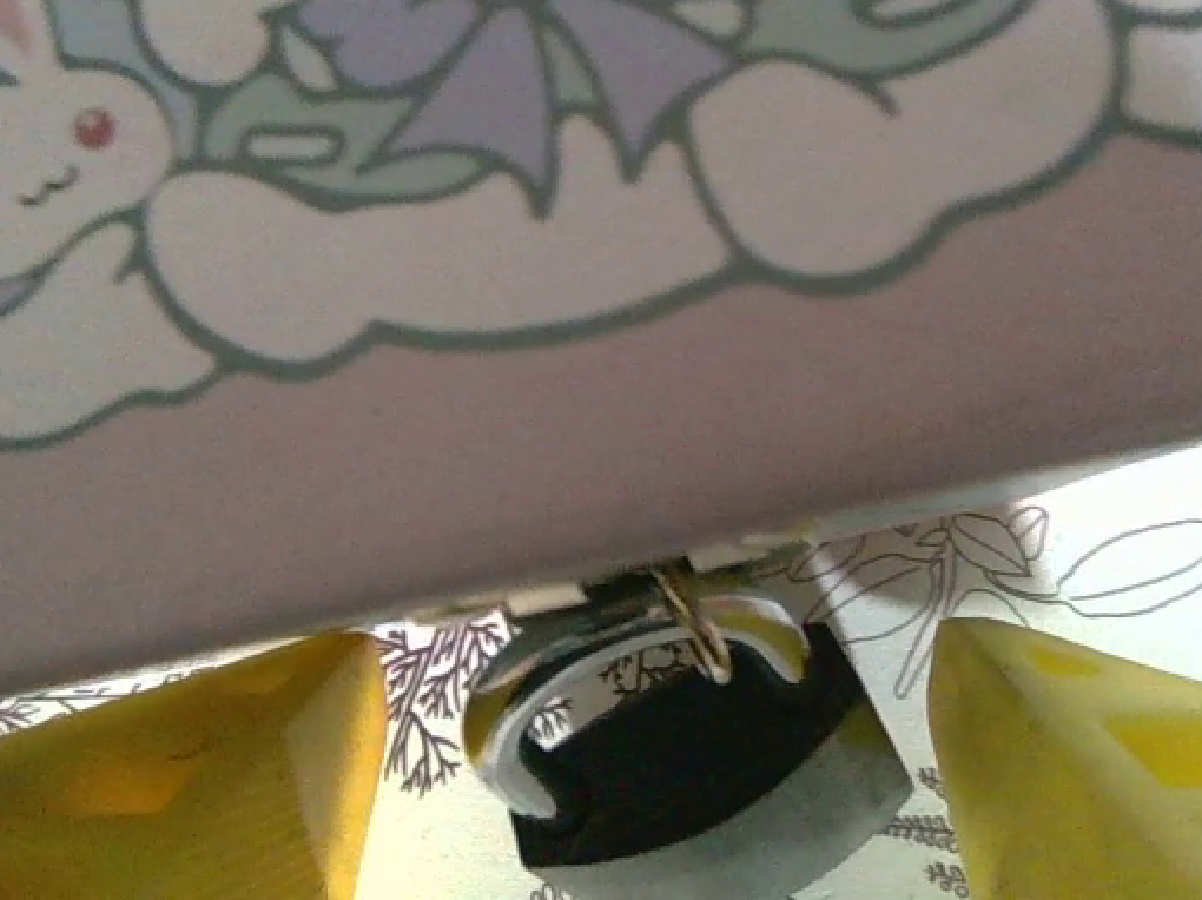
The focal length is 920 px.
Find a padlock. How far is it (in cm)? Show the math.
Position in the image: (736, 781)
Opposite edges: (515, 831), (850, 664)
Apparent size = √((850 − 515)² + (831 − 664)²) = 374 px
Actual size ≈ 3.7 cm
Distance from the camera = focal length × actual size / apparent size = 920 × 3.7 / 374 = 9.1 cm
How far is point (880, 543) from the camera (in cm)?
10.4
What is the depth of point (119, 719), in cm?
7.0
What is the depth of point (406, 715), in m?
0.106
